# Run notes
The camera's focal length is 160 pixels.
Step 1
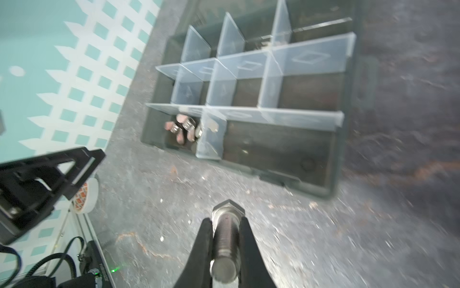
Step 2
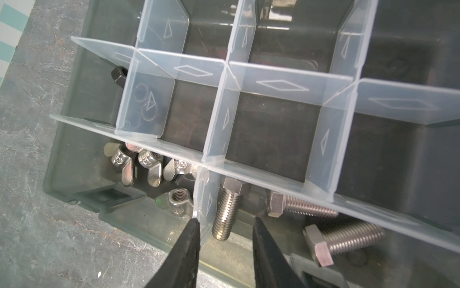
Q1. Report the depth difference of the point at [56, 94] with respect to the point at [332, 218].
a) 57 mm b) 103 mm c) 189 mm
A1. b

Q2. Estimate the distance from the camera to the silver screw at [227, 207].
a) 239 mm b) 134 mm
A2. b

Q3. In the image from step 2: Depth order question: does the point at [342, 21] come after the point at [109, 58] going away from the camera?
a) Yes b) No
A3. b

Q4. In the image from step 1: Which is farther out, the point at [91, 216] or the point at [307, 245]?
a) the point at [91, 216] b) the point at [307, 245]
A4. a

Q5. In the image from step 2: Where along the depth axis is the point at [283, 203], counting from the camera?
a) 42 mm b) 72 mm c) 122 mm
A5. c

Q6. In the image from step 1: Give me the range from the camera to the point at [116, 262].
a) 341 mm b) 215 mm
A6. a

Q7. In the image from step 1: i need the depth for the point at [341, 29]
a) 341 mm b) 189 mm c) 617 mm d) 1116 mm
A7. b

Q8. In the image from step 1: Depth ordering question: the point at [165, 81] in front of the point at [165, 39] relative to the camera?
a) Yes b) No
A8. a

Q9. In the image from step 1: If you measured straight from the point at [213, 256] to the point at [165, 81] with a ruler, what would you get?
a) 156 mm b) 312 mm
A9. b

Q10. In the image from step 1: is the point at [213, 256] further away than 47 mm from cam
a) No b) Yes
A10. b

